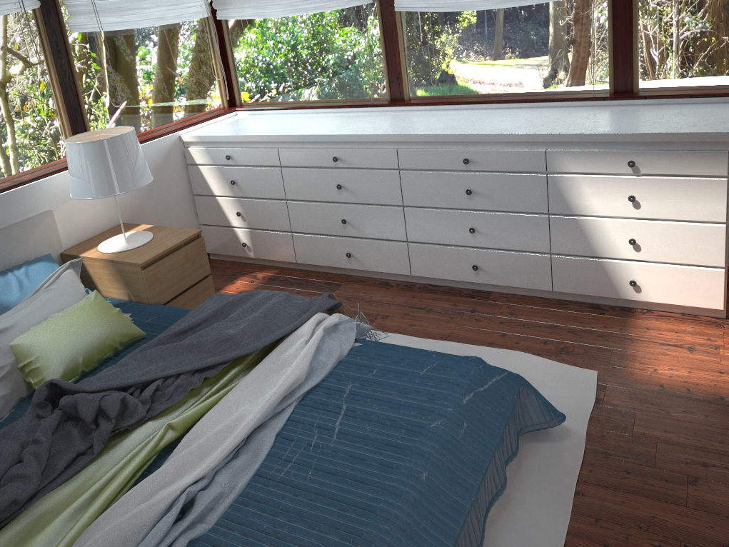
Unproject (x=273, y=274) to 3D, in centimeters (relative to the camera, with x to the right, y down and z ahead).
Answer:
(-57, 0, 396)

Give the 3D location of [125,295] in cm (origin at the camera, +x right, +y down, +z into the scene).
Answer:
(-119, 11, 316)

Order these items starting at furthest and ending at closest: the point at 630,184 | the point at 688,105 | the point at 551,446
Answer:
the point at 688,105 > the point at 630,184 > the point at 551,446

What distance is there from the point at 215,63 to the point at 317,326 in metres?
2.63

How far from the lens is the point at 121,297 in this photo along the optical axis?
318 cm

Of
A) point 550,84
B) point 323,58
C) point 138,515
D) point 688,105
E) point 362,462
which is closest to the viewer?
point 138,515

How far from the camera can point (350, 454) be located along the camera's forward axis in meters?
1.99

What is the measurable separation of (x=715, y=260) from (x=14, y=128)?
3428 millimetres

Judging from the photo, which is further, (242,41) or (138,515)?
(242,41)

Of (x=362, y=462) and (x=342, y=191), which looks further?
(x=342, y=191)

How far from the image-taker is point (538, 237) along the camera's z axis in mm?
3114

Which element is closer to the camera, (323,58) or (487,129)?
(487,129)

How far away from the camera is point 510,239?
3.19 m

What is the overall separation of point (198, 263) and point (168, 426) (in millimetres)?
1375

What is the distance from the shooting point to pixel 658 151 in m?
2.67

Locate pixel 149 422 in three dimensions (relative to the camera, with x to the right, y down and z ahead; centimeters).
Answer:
(-69, 47, 213)

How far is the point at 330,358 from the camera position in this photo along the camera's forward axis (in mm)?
2388

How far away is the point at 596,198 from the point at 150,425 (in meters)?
2.10

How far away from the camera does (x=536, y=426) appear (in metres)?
2.32

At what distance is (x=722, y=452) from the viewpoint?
2224 mm

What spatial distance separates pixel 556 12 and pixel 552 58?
0.84 feet

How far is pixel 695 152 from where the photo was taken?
2.61 metres

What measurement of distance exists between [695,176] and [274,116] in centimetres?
260
